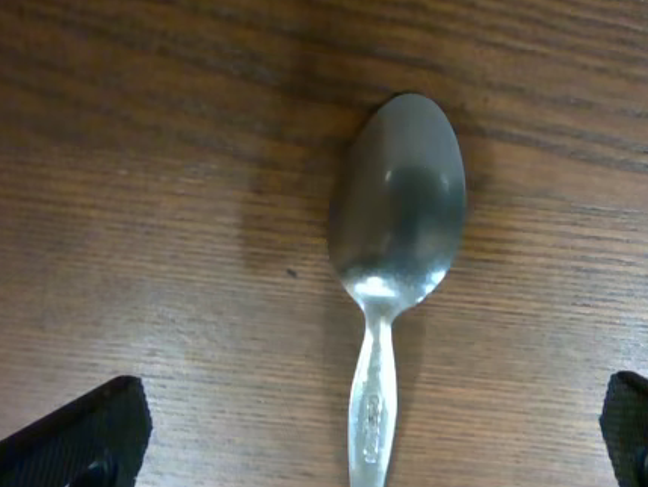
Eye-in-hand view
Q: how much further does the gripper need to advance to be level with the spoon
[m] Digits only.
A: 0.017
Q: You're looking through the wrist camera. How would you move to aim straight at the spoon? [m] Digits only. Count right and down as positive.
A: 0.005, -0.036
